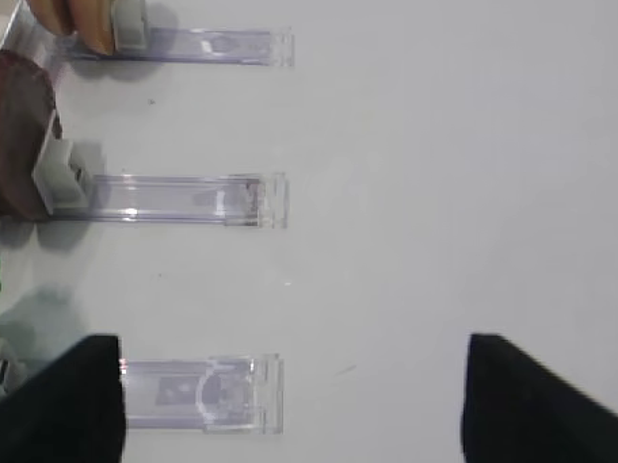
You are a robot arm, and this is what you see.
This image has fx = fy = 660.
From the viewpoint of this photo, pixel <443, 12> is 53.2 centimeters away.
Depth comparison of pixel <521, 4> and pixel <258, 417>: the farther is pixel <521, 4>.
Along the camera's viewing axis, pixel <538, 45> is 51.1 centimeters out.
Of pixel <353, 91> and pixel <273, 370>, the more remote from the camera is pixel <353, 91>.
Pixel <191, 45> lies at roughly 49.8 centimeters from the camera.
The segment joining pixel <258, 417> and pixel <273, 370> has a length of 2.6 centimeters.
